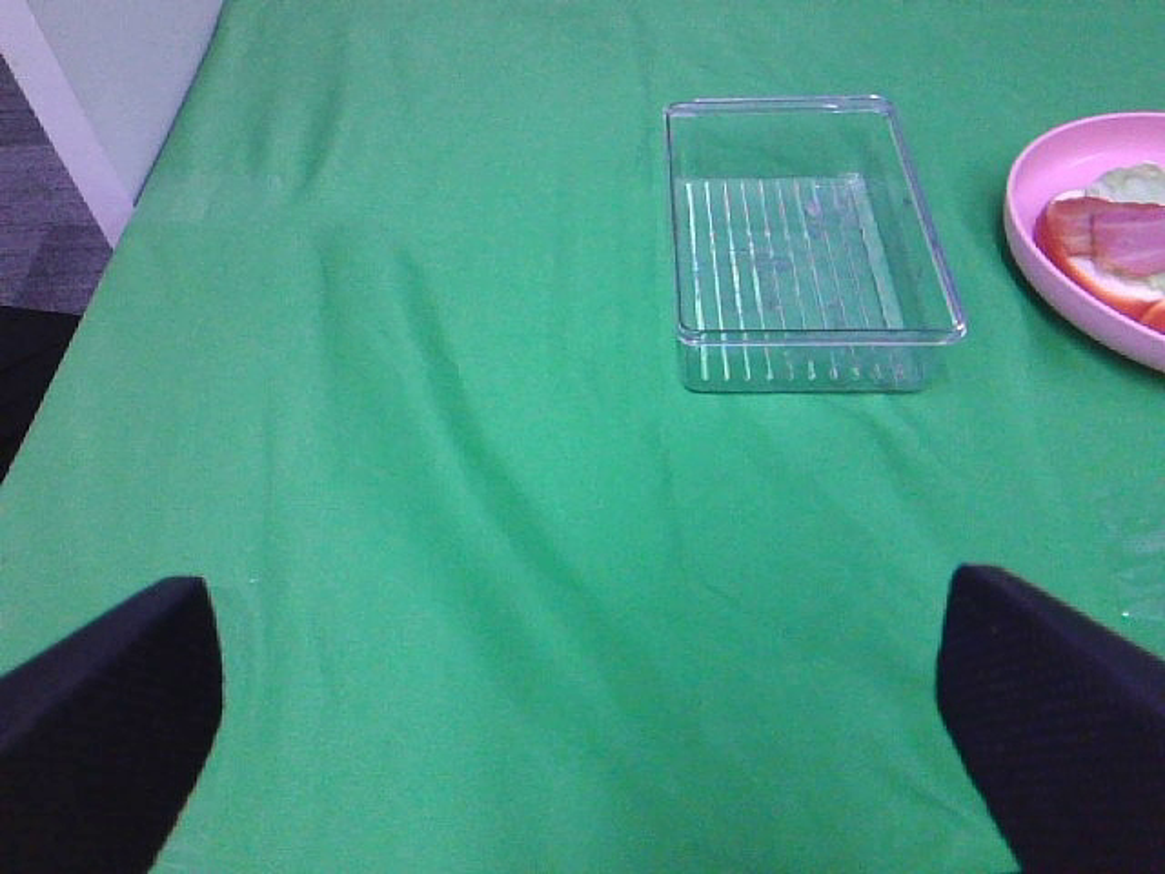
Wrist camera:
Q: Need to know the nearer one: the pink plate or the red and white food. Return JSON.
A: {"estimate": "red and white food"}
